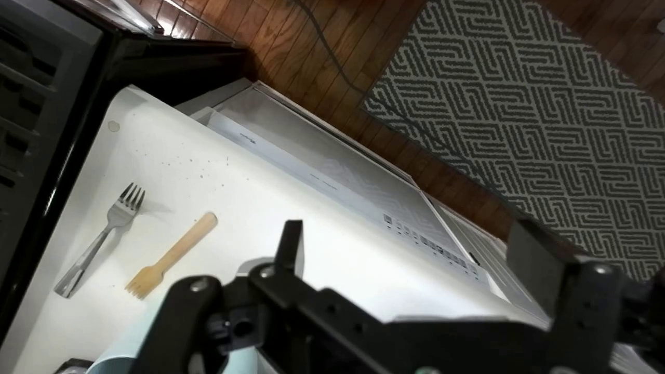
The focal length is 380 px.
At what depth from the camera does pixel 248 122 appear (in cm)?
77.7

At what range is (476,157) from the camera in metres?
1.52

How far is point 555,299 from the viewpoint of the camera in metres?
0.13

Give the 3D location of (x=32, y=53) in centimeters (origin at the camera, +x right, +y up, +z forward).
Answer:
(-29.6, 13.4, 37.4)

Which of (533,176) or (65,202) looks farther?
(533,176)

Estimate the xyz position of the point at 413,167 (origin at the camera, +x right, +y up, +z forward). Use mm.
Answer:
(309, 90, 1512)

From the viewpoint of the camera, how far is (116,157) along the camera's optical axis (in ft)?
1.43

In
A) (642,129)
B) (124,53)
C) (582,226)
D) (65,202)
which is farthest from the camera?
(582,226)

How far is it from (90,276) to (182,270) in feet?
0.38

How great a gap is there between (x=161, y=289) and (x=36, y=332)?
18.3 cm

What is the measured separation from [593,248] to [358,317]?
2.00m

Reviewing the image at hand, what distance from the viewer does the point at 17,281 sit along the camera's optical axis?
1.540 ft

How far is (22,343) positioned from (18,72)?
36.8 centimetres

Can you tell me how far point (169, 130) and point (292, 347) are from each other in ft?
1.28

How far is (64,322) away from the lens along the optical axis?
50.6 cm

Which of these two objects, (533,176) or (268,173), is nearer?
(268,173)

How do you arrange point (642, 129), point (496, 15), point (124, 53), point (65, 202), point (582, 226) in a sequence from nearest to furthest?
1. point (124, 53)
2. point (65, 202)
3. point (496, 15)
4. point (642, 129)
5. point (582, 226)

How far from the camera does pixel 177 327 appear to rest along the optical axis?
0.09 metres

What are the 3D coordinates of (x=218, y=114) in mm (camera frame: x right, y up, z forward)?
(-202, 131, 662)

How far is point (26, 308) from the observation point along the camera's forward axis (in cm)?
49.5

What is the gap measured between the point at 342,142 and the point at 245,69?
0.43 metres

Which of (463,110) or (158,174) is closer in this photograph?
(158,174)

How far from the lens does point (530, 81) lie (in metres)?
1.43
